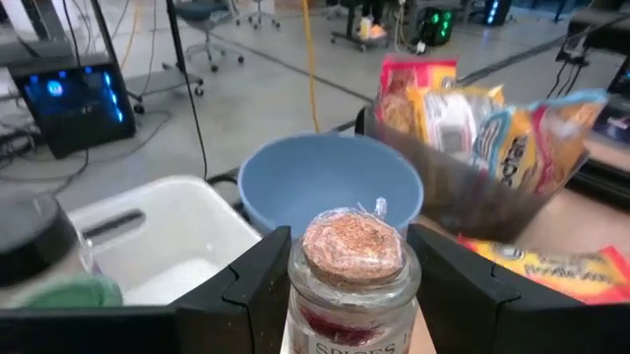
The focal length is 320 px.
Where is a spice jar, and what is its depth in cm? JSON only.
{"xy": [352, 261], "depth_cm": 8.7}
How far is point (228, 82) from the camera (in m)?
2.985
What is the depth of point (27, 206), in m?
0.152
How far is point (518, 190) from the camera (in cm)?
25.5
